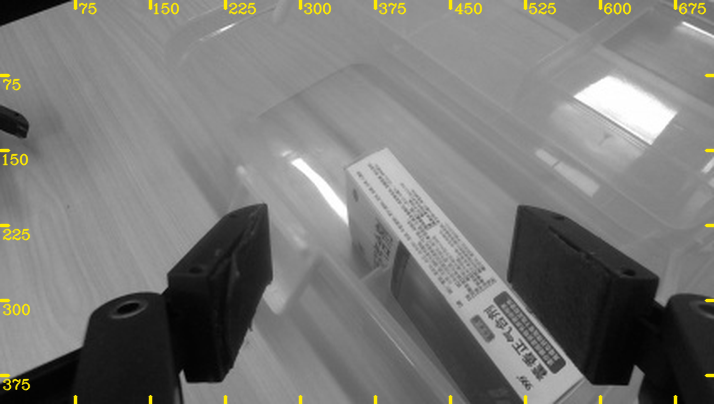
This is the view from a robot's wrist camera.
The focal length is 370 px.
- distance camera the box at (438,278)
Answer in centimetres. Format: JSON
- {"answer_cm": 16.4}
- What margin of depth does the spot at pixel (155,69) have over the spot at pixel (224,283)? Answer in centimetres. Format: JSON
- {"answer_cm": 30.8}
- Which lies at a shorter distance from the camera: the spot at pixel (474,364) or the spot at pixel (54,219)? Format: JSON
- {"answer": "spot at pixel (474,364)"}
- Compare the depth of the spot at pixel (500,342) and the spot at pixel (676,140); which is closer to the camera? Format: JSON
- {"answer": "spot at pixel (500,342)"}
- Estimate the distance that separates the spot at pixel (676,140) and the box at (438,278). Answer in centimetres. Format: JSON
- {"answer_cm": 30.5}
